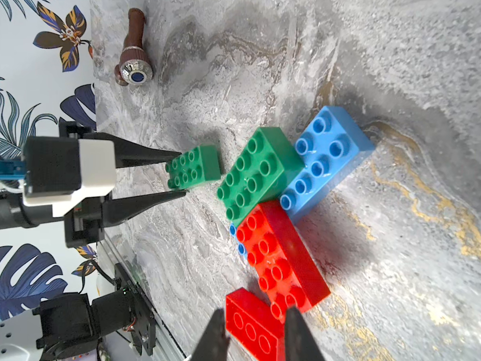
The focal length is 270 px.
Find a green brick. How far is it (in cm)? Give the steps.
Pixel: (255, 174)
Edge pixels: (225, 213), (287, 140)
Size in the image = √((287 − 225)² + (213 − 140)²) = 96 px
Real size ≈ 6.5 cm
Distance = focal length × real size / size in the image = 270 × 6.5 / 96 = 18.3 cm
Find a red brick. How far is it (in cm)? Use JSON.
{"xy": [280, 256], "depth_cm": 15.9}
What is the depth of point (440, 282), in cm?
13.3
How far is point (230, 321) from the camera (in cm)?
23.6
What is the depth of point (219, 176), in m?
0.26
